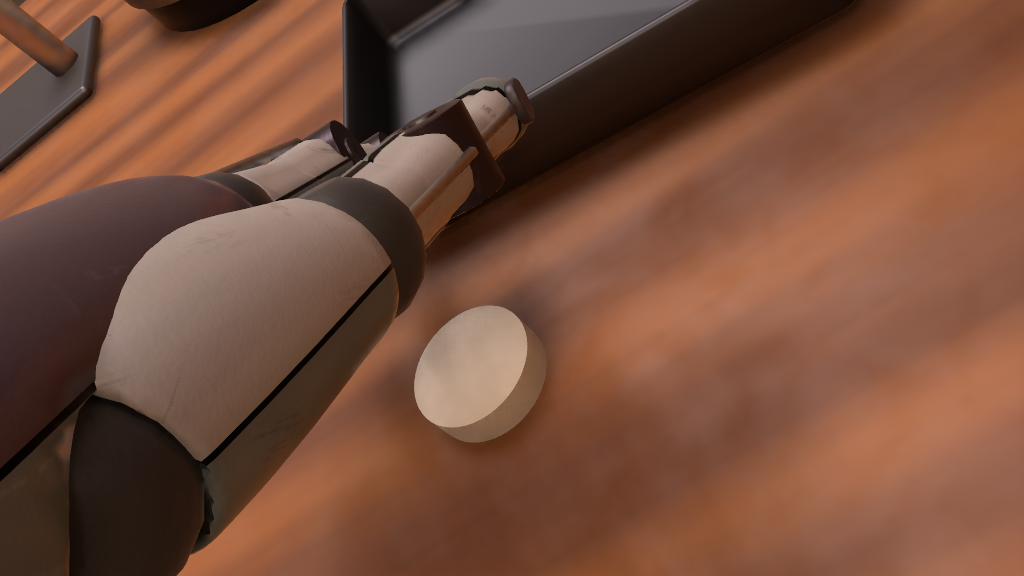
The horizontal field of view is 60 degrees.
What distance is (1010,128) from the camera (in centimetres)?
19.8

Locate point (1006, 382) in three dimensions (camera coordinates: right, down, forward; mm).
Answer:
(95, 18, 170)

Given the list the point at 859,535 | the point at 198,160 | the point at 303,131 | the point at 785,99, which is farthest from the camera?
the point at 198,160

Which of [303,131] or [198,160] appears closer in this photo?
[303,131]

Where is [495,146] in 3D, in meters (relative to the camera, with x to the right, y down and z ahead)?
(-0.003, -0.027, 0.172)

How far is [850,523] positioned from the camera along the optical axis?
17.2 cm

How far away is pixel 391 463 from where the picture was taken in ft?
0.806

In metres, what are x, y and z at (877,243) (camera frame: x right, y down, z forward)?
(0.083, -0.010, 0.201)

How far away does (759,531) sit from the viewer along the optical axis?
0.181 m

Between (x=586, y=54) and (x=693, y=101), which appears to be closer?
(x=693, y=101)

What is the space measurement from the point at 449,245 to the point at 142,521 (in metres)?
0.207

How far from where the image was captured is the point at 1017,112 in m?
0.199

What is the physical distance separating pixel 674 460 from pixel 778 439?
24 mm

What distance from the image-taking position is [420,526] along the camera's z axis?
9.00 inches

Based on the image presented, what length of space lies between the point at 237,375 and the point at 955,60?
0.643 feet

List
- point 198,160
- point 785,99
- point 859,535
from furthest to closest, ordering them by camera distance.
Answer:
point 198,160 > point 785,99 > point 859,535

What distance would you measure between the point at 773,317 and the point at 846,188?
1.47 inches

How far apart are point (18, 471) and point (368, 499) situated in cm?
18.1

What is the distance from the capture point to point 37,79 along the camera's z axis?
58.2 centimetres

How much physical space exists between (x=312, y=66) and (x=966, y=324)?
30.3 cm

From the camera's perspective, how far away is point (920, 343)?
0.183m

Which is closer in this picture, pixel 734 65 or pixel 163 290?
pixel 163 290

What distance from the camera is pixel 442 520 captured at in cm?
22.6
